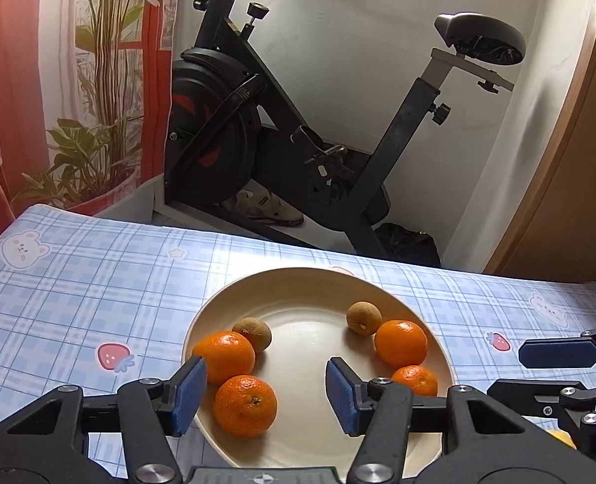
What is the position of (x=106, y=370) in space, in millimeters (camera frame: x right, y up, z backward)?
(-134, -89, -223)

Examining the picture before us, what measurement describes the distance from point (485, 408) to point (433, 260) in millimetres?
1118

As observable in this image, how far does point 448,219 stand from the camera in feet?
3.94

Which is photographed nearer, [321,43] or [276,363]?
[276,363]

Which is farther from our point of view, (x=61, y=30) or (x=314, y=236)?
(x=314, y=236)

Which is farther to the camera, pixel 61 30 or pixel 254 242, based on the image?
pixel 61 30

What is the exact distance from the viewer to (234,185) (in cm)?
110.4

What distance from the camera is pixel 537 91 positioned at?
0.65m

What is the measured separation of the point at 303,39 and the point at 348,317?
3.538ft

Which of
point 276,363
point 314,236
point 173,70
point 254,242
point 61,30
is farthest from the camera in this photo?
point 314,236

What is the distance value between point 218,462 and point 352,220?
869mm

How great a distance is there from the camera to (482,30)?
57.0cm

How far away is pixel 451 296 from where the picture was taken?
0.37 meters

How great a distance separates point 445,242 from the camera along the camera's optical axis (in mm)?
1244

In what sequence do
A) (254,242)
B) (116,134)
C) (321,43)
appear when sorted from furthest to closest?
1. (321,43)
2. (116,134)
3. (254,242)

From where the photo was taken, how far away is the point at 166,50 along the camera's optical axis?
0.82 metres

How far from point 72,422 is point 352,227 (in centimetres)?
98.8

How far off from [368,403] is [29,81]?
75.8cm

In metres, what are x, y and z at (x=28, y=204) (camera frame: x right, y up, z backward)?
(-0.556, 0.092, -0.619)

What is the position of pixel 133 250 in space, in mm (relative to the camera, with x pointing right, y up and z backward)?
(-157, -7, -331)

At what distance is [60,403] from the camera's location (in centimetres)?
7.4

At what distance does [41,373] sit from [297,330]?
0.652 feet

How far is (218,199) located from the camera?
1143 mm
